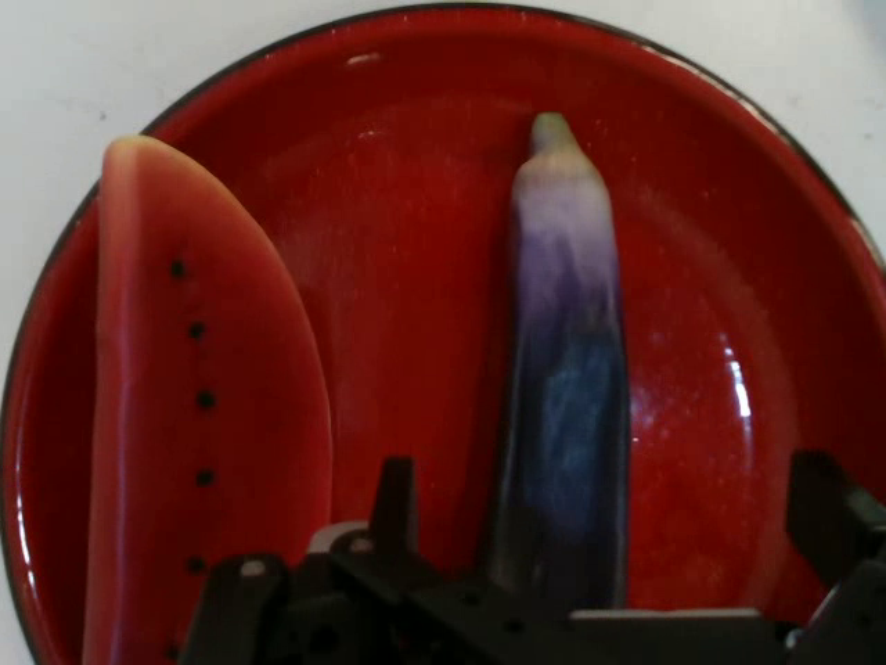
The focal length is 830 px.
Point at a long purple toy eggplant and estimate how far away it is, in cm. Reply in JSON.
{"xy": [558, 529], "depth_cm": 20.7}
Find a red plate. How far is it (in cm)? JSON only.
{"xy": [367, 137], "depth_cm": 25.5}
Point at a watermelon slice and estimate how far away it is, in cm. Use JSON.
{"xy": [213, 450], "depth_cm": 19.4}
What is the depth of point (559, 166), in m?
0.233
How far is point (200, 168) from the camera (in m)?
0.202
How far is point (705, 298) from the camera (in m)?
0.249
